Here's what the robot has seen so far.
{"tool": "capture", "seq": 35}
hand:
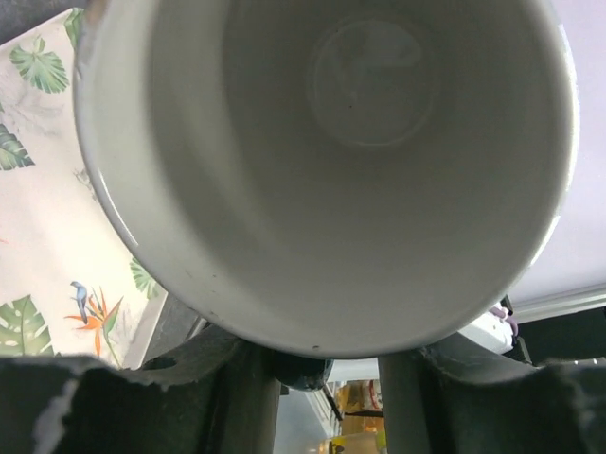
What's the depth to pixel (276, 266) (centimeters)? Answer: 10.1 cm.
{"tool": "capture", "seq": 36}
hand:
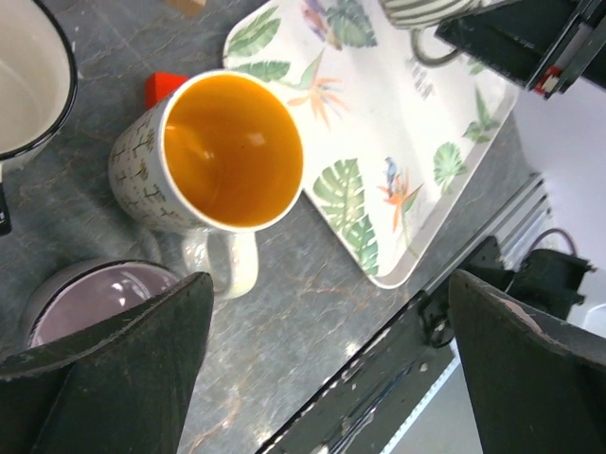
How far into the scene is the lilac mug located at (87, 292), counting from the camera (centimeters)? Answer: Depth: 28.6 cm.
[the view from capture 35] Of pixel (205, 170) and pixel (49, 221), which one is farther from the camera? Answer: Pixel (49, 221) is more distant.
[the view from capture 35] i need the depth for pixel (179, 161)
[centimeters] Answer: I'd say 9.8 cm.
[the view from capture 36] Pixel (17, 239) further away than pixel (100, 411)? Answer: Yes.
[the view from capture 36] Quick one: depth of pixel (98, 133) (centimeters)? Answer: Close to 29.2 cm.
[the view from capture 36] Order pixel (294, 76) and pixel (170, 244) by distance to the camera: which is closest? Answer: Looks like pixel (170, 244).
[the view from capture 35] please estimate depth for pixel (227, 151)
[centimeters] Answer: Estimated at 11.3 cm.
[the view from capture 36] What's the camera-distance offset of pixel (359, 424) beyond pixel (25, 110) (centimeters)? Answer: Around 16.6 cm deeper.
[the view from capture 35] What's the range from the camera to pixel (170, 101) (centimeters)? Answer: Close to 9.5 cm.
